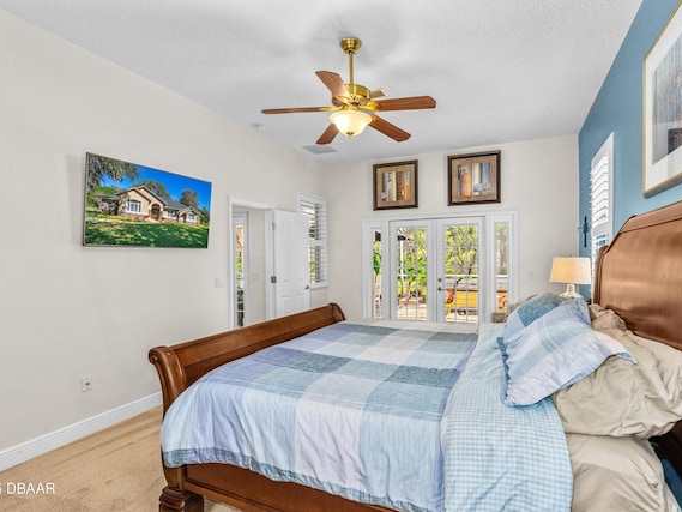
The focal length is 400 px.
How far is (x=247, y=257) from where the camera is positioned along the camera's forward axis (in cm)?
541

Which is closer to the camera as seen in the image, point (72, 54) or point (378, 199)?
point (72, 54)

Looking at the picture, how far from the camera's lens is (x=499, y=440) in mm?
1284

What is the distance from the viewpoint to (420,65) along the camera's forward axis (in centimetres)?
311

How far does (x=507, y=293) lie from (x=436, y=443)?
4230 mm

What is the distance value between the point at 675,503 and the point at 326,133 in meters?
2.85

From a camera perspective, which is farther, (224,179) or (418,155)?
(418,155)

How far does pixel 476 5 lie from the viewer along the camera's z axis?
2381 millimetres

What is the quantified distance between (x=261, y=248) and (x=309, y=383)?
3.62m

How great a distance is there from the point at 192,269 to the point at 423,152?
346cm

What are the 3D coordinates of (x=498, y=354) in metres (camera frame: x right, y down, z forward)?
(0.81, 0.51, 2.06)

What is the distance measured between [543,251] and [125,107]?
4.77 meters

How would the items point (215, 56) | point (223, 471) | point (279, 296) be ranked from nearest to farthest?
point (223, 471) → point (215, 56) → point (279, 296)

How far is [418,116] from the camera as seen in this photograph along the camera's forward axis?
420 cm

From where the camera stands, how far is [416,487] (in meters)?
1.39

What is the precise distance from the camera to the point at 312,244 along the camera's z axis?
5.89m

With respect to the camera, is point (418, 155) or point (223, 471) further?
point (418, 155)

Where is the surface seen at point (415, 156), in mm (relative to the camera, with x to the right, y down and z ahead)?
(1052, -1409, 5643)

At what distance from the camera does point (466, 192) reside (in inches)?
210

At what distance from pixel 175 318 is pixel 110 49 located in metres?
2.22

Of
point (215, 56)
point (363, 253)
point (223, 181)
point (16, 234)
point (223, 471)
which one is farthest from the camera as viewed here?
point (363, 253)

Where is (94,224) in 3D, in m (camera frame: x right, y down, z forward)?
(-1.81, -0.23, 2.92)

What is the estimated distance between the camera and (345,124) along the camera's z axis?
8.78ft
